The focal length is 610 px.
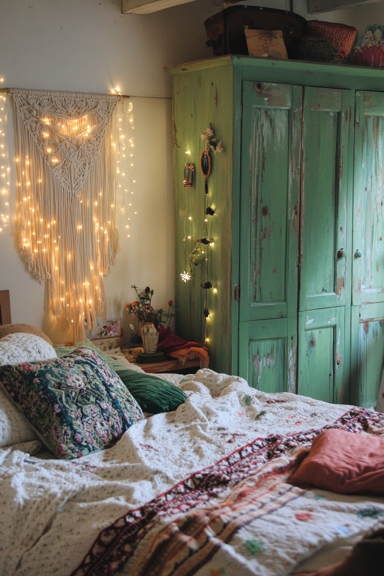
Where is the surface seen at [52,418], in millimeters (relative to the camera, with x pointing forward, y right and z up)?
(2002, -461, -430)

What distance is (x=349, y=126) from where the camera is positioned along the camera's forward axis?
3447 millimetres

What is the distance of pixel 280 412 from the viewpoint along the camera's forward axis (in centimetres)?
233

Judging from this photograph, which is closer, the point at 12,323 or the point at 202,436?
the point at 202,436

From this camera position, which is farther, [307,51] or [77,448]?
[307,51]

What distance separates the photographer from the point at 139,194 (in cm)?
345

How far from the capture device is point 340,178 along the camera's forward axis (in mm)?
3443

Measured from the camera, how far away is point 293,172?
10.7 feet

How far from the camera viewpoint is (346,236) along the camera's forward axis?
3508mm

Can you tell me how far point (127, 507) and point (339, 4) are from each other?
3.20m

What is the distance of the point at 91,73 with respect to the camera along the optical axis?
10.6ft

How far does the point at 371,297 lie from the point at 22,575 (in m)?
2.68

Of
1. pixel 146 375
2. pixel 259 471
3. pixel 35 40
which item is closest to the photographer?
pixel 259 471

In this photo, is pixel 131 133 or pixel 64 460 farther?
pixel 131 133

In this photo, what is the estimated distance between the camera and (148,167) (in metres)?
3.47

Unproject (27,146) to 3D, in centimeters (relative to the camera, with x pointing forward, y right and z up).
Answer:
(305, -83, 71)

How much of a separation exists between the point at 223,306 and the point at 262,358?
35 centimetres

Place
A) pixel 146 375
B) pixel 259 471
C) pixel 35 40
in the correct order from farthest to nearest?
1. pixel 35 40
2. pixel 146 375
3. pixel 259 471

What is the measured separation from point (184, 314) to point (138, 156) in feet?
3.12

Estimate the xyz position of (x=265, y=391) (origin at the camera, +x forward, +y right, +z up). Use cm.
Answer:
(331, 40, -56)

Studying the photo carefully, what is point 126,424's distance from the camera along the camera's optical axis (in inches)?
84.2

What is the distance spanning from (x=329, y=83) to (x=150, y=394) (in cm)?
204

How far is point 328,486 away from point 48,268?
1.99m
